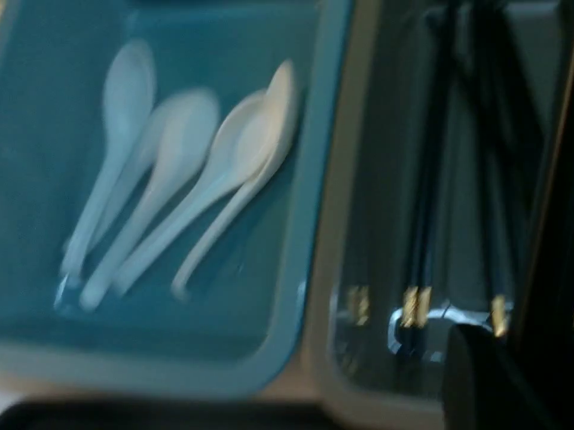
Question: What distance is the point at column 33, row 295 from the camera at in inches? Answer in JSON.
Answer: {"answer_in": 14.9}

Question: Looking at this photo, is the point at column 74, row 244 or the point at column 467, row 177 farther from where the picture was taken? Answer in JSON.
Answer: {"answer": "point at column 74, row 244"}

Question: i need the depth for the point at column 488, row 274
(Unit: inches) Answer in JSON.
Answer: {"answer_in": 12.4}

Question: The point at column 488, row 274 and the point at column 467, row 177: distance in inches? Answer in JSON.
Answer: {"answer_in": 2.5}

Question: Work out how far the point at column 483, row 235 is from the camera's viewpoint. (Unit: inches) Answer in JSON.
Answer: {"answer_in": 12.7}

